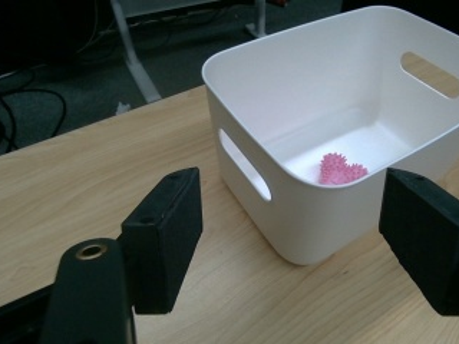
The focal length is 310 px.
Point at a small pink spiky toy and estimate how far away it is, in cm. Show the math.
Pixel: (339, 174)
Edges: (320, 169), (366, 169)
Apparent size = 366 - 320 = 46 px
Real size: about 5.1 cm
Depth = focal length * real size / apparent size = 310 * 5.1 / 46 = 34.4 cm
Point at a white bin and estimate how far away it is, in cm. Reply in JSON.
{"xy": [316, 95], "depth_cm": 40.5}
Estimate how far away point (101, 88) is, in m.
1.555
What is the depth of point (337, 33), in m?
0.359
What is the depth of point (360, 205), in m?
0.236
